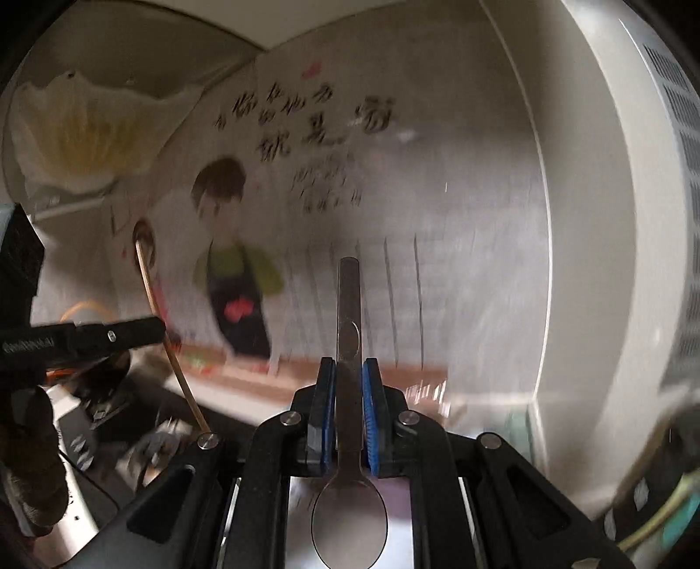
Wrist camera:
Taking the metal spoon at column 349, row 342 as the reference, point column 323, row 221 is farther away by 24.4 centimeters.
Between point column 470, row 142 and point column 526, row 418, the object deeper in the scene is point column 526, row 418.
In camera coordinates, point column 554, row 206 has a depth of 23.8 centimeters.
Point column 523, row 380 sits 33.6 centimeters from the camera.
The distance from the camera to point column 256, row 87 is 34.0 centimeters.
